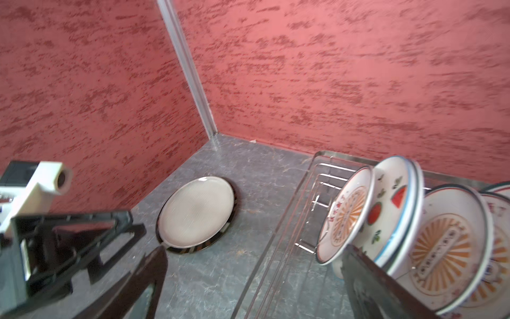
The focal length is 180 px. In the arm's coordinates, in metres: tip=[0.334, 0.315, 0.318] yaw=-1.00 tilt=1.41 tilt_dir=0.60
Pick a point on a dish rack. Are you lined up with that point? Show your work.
Dish rack: pixel (275, 248)
Going straight down, the gripper lands: below the picture
Gap right in the picture ≈ -0.007 m
Gap up in the picture ≈ 0.154 m
Picture right, in the arm's axes = (cos(yaw), sin(yaw)) = (cos(-1.00), sin(-1.00)) = (0.540, -0.841)
Picture up, in the arm's axes = (-sin(yaw), cos(yaw)) = (0.841, 0.540)
Move = gap right · picture right + gap up · picture up = -0.007 · (0.540, -0.841) + 0.154 · (0.841, 0.540) = (0.126, 0.089) m
Goal = tip + move = (0.334, 0.315) + (0.126, 0.089) = (0.460, 0.404) m
Length of the move = √(0.126² + 0.089²) = 0.154 m
Lined up (within 0.02 m)? 0.154 ≥ 0.02, so no
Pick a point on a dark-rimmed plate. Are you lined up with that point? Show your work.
Dark-rimmed plate: pixel (193, 250)
Going straight down, the gripper lands: below the picture
Gap right in the picture ≈ -0.187 m
Gap up in the picture ≈ 0.160 m
Picture right, in the arm's axes = (cos(yaw), sin(yaw)) = (cos(-1.00), sin(-1.00)) = (0.540, -0.841)
Picture up, in the arm's axes = (-sin(yaw), cos(yaw)) = (0.841, 0.540)
Move = gap right · picture right + gap up · picture up = -0.187 · (0.540, -0.841) + 0.160 · (0.841, 0.540) = (0.034, 0.244) m
Goal = tip + move = (0.334, 0.315) + (0.034, 0.244) = (0.368, 0.559) m
Length of the move = √(0.034² + 0.244²) = 0.246 m
Lined up (within 0.02 m)? 0.246 ≥ 0.02, so no
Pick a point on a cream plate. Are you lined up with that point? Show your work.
Cream plate: pixel (197, 211)
Going straight down, the gripper lands: below the picture
Gap right in the picture ≈ -0.200 m
Gap up in the picture ≈ 0.257 m
Picture right, in the arm's axes = (cos(yaw), sin(yaw)) = (cos(-1.00), sin(-1.00)) = (0.540, -0.841)
Picture up, in the arm's axes = (-sin(yaw), cos(yaw)) = (0.841, 0.540)
Move = gap right · picture right + gap up · picture up = -0.200 · (0.540, -0.841) + 0.257 · (0.841, 0.540) = (0.108, 0.307) m
Goal = tip + move = (0.334, 0.315) + (0.108, 0.307) = (0.442, 0.622) m
Length of the move = √(0.108² + 0.307²) = 0.325 m
Lined up (within 0.02 m)? 0.325 ≥ 0.02, so no
